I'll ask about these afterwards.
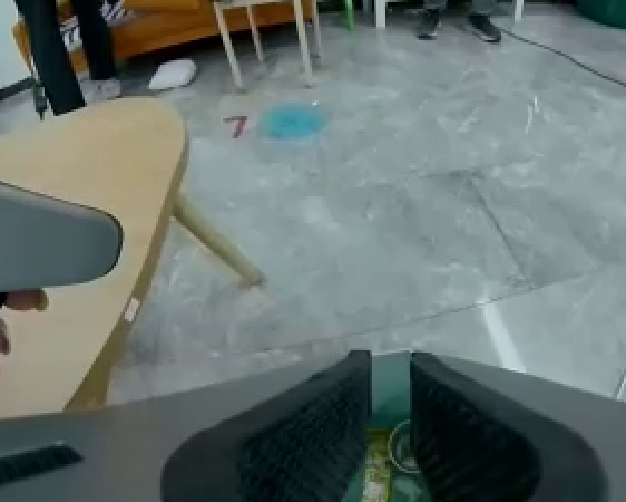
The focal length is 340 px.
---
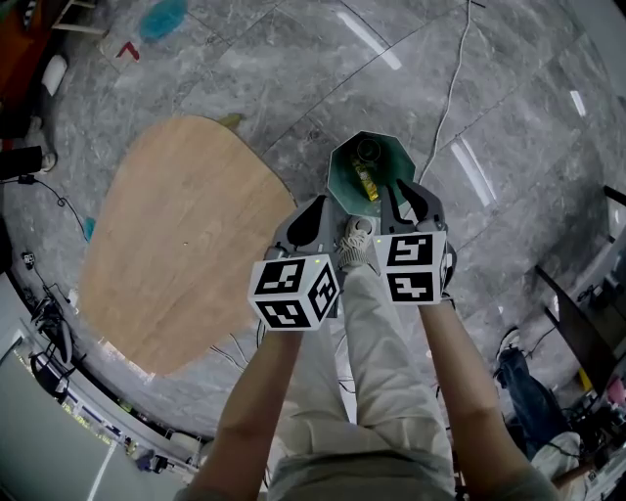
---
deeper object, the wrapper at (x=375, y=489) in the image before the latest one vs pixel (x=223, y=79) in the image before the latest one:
pixel (x=223, y=79) in the image before the latest one
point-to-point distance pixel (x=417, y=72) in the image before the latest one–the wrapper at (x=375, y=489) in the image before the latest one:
139.2 cm
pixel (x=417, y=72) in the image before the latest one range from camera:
123.1 cm
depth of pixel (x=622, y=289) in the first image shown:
54.5 cm
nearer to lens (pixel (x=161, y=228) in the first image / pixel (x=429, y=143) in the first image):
pixel (x=161, y=228) in the first image
